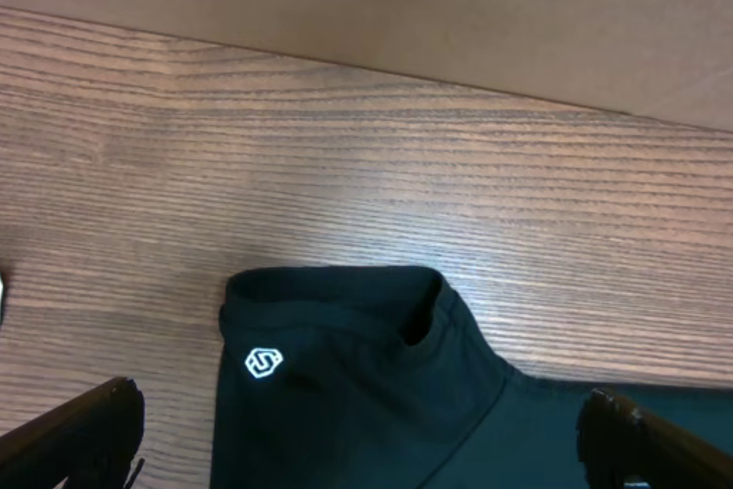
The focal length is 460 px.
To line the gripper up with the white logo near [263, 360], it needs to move 0.054m to the left.
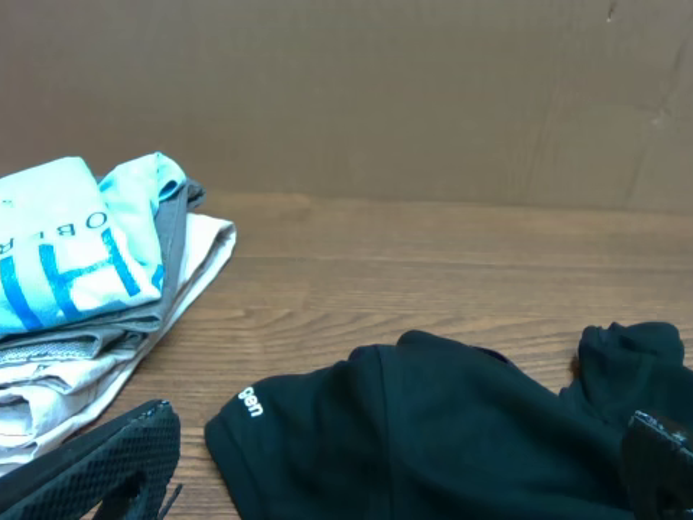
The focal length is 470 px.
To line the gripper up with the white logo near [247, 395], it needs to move 0.093m to the left.
